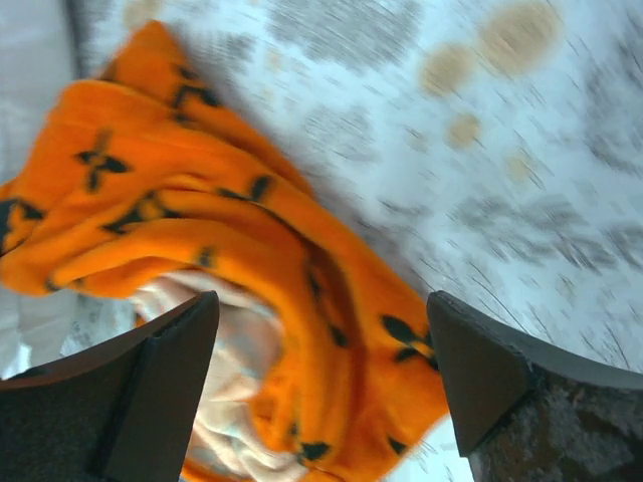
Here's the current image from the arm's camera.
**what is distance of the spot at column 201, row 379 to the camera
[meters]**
0.127 meters

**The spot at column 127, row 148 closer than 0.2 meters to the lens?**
No

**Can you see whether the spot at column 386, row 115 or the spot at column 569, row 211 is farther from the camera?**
The spot at column 386, row 115

